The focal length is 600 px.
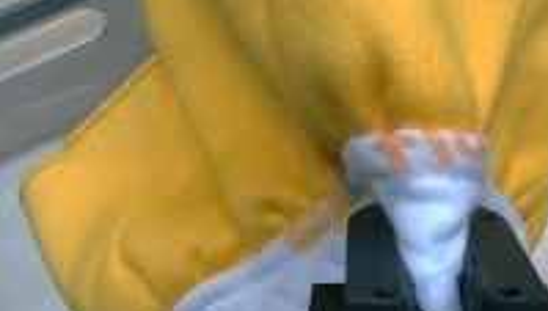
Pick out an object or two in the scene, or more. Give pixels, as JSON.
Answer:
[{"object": "slot handle", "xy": [23, 50]}]

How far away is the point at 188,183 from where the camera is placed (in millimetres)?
169

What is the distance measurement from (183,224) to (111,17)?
0.635 feet

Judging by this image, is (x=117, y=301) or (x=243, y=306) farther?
(x=117, y=301)

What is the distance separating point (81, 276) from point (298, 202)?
0.080m

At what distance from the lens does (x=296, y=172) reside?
12.6cm

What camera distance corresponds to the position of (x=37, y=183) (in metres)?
0.190

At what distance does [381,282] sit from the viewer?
7.8 cm

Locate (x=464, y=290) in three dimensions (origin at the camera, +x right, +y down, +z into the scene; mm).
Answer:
(28, 20, 83)

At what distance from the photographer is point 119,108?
185 millimetres

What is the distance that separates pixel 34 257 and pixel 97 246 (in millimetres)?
181

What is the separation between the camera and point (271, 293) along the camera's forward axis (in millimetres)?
125

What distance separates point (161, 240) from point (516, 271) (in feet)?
0.337

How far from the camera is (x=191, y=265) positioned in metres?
0.152

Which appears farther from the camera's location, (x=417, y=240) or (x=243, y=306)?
(x=243, y=306)

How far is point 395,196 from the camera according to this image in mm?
84

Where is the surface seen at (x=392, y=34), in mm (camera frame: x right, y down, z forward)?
(16, -16, 79)

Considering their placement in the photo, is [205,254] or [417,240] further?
[205,254]
